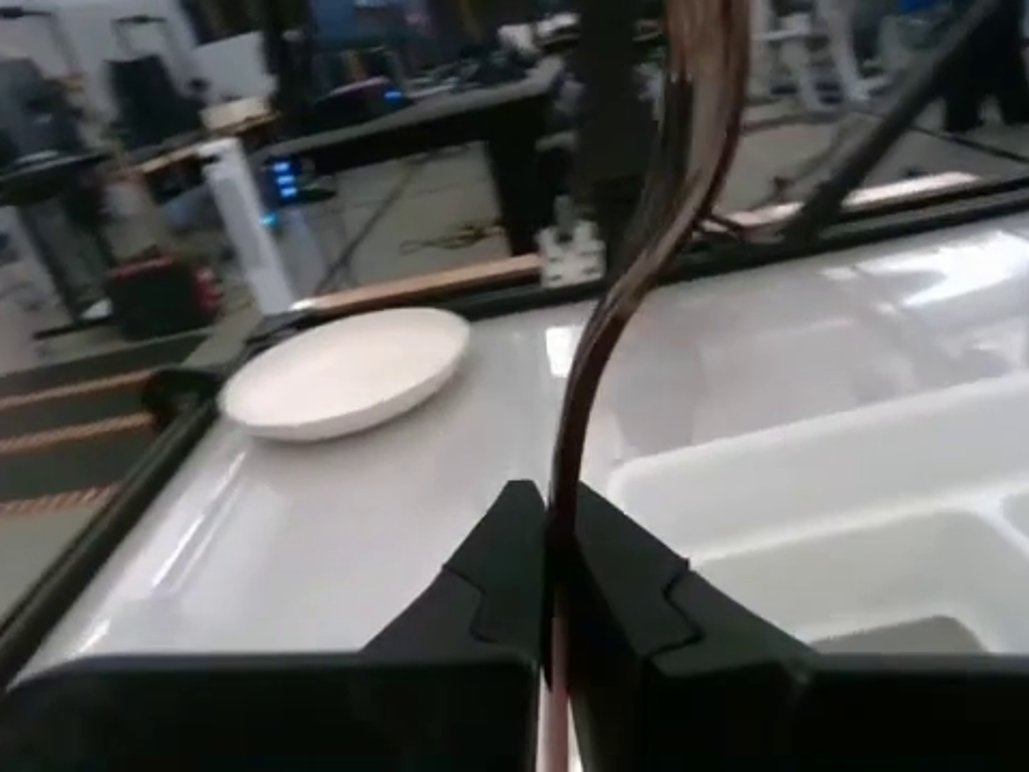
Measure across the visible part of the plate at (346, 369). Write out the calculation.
Actual size ≈ 19.3 cm
Edge pixels: (223, 414), (469, 339)
Apparent size = √((469 - 223)² + (414 - 339)²) = 257 px
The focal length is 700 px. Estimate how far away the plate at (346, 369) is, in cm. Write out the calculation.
Depth = focal length · actual size / apparent size = 700 · 19.3 / 257 = 52.6 cm
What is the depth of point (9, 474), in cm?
267.8
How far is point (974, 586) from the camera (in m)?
0.24
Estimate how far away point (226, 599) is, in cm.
36.9
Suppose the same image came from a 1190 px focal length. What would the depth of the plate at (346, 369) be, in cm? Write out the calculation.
Depth = focal length · actual size / apparent size = 1190 · 19.3 / 257 = 89.4 cm
